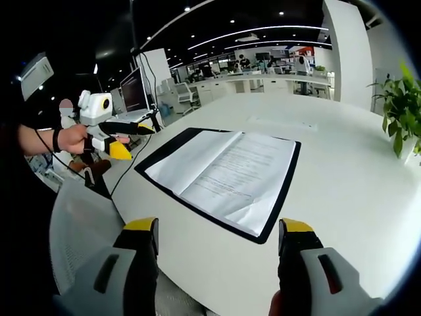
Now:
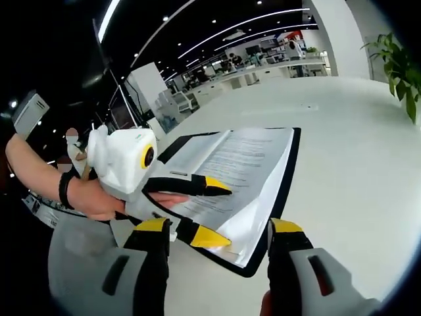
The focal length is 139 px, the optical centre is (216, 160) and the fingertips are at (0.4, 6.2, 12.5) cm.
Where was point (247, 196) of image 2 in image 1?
[260, 186]
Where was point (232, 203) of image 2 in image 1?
[248, 189]
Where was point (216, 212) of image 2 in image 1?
[236, 195]
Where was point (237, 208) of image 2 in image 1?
[253, 195]
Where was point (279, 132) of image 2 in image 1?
[284, 142]
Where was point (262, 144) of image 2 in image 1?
[270, 149]
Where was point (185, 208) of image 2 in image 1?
[205, 188]
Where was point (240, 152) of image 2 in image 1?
[252, 152]
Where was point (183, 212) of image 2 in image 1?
[203, 193]
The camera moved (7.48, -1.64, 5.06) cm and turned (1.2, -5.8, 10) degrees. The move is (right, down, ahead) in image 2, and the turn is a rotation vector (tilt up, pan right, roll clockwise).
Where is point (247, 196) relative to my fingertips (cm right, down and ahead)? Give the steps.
Same point in image 1: (260, 186)
Lens distortion: small
Corrected for the turn = (260, 186) rotated by (-1.2, 5.8, -10) degrees = (281, 180)
Parallax in x = 281 - 247 = 34 px
Pixels from centre = 281 - 216 = 65 px
Depth = (focal length × move right - pixels from centre × move ahead) / parallax = (139 × 7.48 - 65 × 5.06) / 34 = (1039.72 - 328.9) / 34 = 710.82 / 34 = 20.9 cm
Right of the camera ≈ 4.9 cm
Down from the camera ≈ 5.6 cm
Offset = (right, down, depth) - fingertips = (4.9, 5.6, 20.9) - (0.4, 6.2, 12.5) = (4.5, -0.6, 8.4) cm
Would the fingertips close on that exact spot? no
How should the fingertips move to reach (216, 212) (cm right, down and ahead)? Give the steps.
Same point in image 1: (236, 195)
Lens distortion: small
Corrected for the turn = (236, 195) rotated by (-1.2, 5.8, -10) degrees = (257, 194)
Parallax in x = 257 - 216 = 41 px
Pixels from centre = 257 - 216 = 41 px
Depth = (focal length × move right - pixels from centre × move ahead) / parallax = (139 × 7.48 - 41 × 5.06) / 41 = (1039.72 - 207.46) / 41 = 832.26 / 41 = 20.3 cm
Right of the camera ≈ 0.0 cm
Down from the camera ≈ 8.0 cm
Offset = (right, down, depth) - fingertips = (0.0, 8.0, 20.3) - (0.4, 6.2, 12.5) = (-0.4, 1.8, 7.8) cm
Would the fingertips close on that exact spot? no
